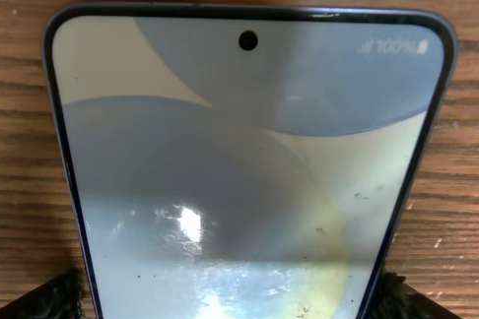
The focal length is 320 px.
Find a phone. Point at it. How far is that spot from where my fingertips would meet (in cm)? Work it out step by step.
Where the fingertips would meet: pixel (209, 291), depth ≈ 9.5 cm
Phone: pixel (245, 113), depth ≈ 6.5 cm
Ahead = object depth - fingertip depth = 6.5 - 9.5 = -3.0 cm
Right of the fingertips ≈ 0.8 cm
Down from the fingertips ≈ -4.7 cm
Straight-line distance = √(ahead² + right² + down²) = √((-3.0)² + 0.8² + (-4.7)²) = 5.6 cm
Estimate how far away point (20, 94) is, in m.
0.069
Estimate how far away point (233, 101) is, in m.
0.064
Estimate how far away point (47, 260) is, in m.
0.092
